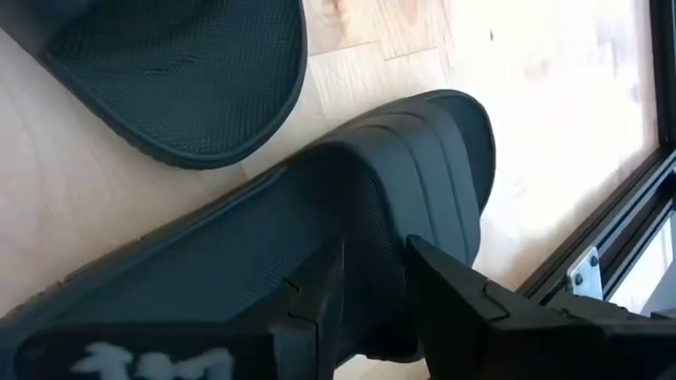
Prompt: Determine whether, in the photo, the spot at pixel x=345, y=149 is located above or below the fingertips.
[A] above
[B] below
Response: A

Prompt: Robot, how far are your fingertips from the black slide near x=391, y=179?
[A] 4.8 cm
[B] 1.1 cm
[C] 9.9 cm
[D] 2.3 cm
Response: D

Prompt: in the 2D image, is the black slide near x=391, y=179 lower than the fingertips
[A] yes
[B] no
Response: B

